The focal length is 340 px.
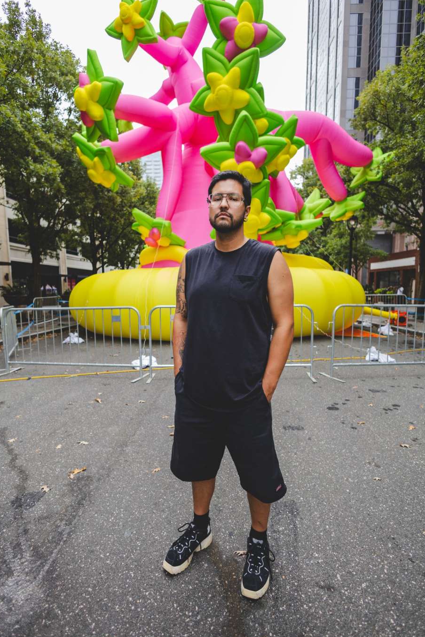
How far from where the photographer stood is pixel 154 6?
8819 millimetres

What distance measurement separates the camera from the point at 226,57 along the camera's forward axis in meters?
7.64

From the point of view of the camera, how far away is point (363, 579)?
204 centimetres

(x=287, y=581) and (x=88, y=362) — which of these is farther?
(x=88, y=362)

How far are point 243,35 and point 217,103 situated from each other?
1482 millimetres

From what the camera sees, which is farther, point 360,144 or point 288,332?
point 360,144

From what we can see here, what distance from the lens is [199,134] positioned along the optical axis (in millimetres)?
10997

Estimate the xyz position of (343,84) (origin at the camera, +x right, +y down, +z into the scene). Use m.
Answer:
(19.99, -35.82, 52.72)

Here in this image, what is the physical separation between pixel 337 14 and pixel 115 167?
72.5 m

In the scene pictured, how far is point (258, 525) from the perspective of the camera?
6.77 feet

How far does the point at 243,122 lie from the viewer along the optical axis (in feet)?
23.7

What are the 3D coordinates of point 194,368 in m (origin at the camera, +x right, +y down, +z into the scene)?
(-0.10, 0.29, 1.98)

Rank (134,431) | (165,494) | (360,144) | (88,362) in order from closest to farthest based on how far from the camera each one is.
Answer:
(165,494) < (134,431) < (88,362) < (360,144)

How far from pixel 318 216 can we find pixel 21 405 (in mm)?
12539

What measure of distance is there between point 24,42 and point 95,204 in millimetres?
6680

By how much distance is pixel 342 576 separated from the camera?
2.07 metres

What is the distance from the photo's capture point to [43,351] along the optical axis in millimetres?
8983

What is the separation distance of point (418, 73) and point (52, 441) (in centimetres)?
1112

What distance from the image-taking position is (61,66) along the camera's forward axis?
14156 mm

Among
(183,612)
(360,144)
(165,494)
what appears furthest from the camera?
(360,144)

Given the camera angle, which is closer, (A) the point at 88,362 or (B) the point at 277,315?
(B) the point at 277,315

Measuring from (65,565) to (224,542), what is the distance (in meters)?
1.02

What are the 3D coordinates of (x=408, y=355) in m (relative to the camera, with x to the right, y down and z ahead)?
(4.90, 0.93, 8.61)
